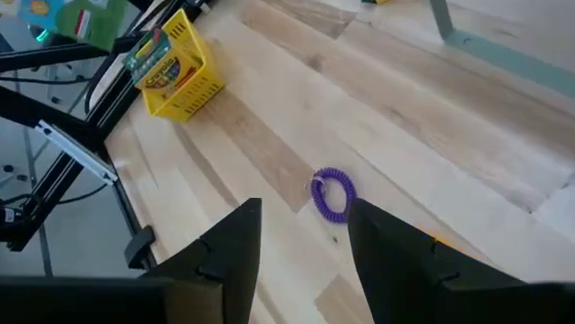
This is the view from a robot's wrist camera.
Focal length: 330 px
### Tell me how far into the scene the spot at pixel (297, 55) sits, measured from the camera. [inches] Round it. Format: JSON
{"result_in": 17}

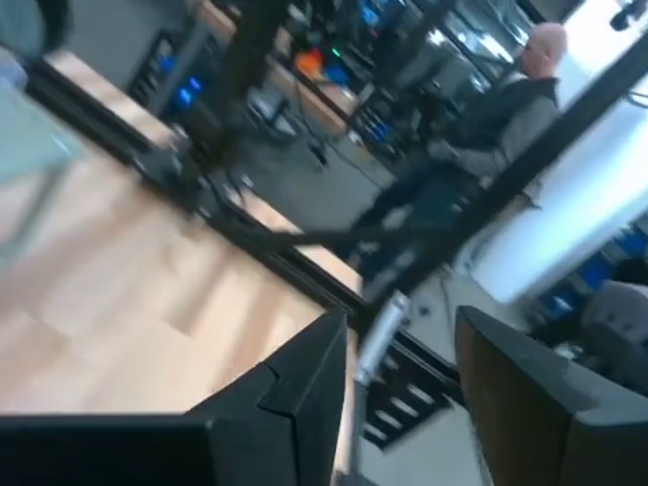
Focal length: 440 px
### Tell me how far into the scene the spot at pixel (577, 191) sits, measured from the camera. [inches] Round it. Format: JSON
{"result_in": 148}

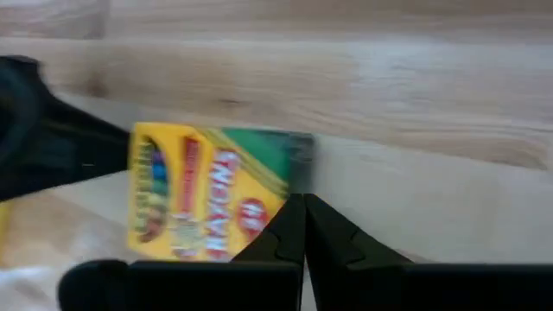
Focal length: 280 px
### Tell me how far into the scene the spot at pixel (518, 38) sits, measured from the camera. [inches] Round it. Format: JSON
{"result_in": 4}

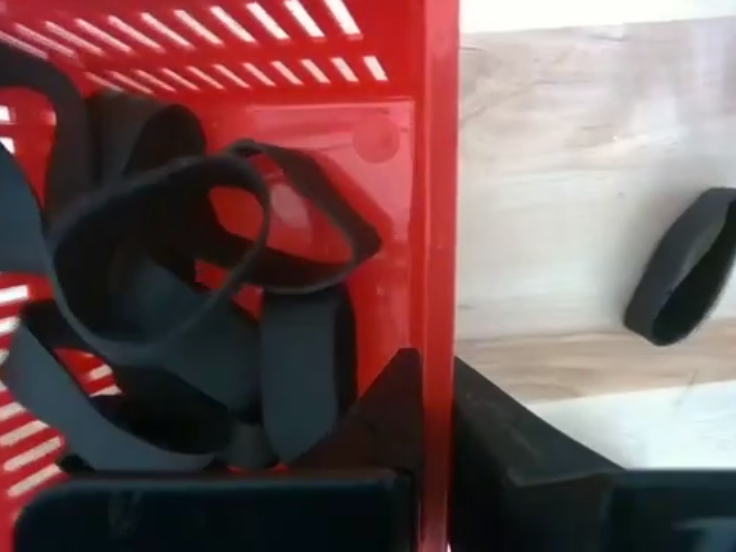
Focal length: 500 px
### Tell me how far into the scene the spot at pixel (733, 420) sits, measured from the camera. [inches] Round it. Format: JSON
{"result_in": 8}

